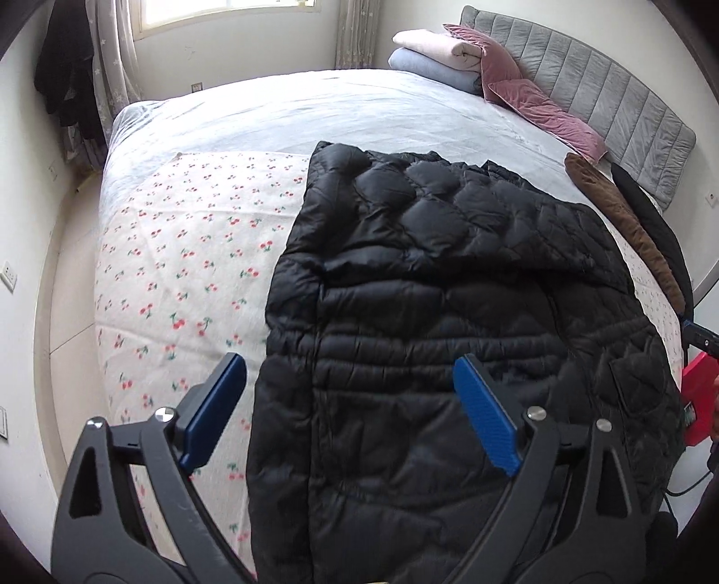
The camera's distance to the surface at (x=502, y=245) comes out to 23.2cm.
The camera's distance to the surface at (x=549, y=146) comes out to 75.4cm.
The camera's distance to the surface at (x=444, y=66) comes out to 100.8cm.
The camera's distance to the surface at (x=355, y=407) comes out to 16.2cm.
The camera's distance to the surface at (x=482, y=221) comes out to 24.5cm.
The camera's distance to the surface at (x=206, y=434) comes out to 7.1cm.
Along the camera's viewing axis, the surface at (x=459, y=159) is 48.8cm out.
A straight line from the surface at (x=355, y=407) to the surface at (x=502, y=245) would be 19.6cm long.
